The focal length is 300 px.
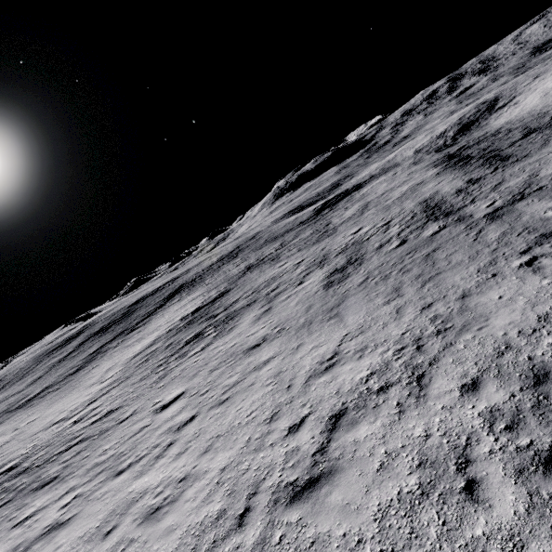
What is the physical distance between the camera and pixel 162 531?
255 inches

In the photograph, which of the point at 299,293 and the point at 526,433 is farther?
the point at 299,293

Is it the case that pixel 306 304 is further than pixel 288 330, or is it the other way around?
pixel 306 304

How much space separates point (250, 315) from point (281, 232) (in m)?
30.3

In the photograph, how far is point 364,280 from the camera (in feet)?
50.9

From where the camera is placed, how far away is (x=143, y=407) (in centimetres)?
1471

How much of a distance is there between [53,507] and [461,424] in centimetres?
1276

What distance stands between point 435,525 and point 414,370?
147 inches

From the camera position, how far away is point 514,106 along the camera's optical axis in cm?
3877

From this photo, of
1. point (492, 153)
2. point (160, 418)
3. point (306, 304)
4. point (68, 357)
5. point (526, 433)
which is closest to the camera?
point (526, 433)

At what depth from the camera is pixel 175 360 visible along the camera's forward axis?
1997cm

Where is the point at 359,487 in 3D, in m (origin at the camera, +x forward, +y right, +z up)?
(5.26, 1.46, -3.74)

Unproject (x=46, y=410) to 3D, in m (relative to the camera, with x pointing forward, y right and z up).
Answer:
(26.29, -20.74, -12.12)

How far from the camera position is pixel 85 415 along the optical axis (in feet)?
61.3

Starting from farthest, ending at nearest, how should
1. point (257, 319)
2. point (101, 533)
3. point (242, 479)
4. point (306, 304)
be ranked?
point (257, 319), point (306, 304), point (101, 533), point (242, 479)

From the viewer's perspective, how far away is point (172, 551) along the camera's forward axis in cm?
583

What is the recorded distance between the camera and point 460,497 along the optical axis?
4.37 meters

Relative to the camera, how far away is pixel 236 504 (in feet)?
20.4

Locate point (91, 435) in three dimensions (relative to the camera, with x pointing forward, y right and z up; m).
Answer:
(14.68, -9.27, -8.01)

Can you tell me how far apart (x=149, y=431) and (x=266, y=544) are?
8464 millimetres

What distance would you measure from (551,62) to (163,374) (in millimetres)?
69295

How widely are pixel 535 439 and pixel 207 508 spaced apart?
6.36 metres

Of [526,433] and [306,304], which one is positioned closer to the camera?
[526,433]
